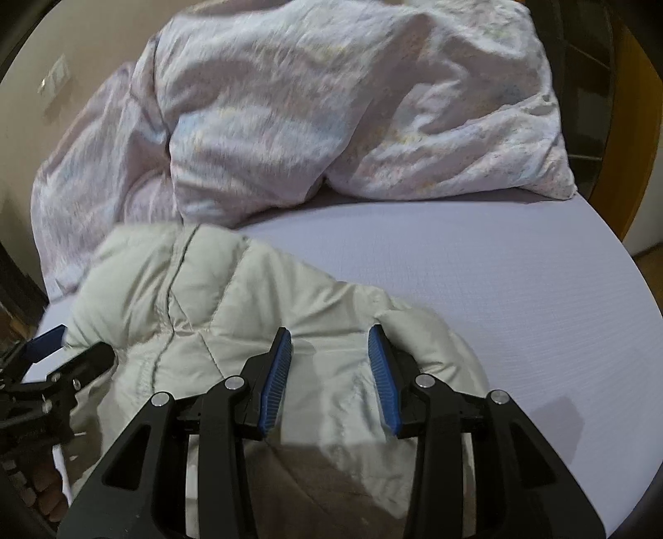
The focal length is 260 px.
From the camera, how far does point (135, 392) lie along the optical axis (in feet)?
0.292

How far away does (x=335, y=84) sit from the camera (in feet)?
0.690

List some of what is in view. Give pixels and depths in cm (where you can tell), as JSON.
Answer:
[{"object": "rumpled duvet", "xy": [332, 104], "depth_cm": 22.4}, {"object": "plain beige wall", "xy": [79, 46]}, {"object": "bed", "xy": [497, 290], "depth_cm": 19.2}, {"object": "small white switch plate", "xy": [53, 78]}, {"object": "smooth pale purple sheet", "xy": [477, 265], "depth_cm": 21.4}]

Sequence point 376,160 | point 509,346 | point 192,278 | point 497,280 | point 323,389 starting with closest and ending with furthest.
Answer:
1. point 323,389
2. point 192,278
3. point 509,346
4. point 497,280
5. point 376,160

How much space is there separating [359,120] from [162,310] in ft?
0.818

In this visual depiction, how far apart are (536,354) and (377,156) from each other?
25.5cm

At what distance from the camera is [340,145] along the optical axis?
254 mm

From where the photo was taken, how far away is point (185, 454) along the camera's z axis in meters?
0.056

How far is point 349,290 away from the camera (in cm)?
13.5

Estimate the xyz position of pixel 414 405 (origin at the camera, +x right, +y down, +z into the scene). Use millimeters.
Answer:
(26, 42, 68)

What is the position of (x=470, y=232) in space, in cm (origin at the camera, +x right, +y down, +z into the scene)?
(15.0, -4.0, 24.3)

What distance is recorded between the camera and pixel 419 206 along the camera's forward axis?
11.17 inches

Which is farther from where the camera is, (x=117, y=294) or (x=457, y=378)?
(x=117, y=294)

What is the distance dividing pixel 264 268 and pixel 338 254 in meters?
0.133

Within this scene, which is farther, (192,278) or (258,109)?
(258,109)

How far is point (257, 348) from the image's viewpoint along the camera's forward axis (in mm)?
115

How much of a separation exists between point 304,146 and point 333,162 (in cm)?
3.9

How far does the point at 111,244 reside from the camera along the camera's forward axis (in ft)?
0.472
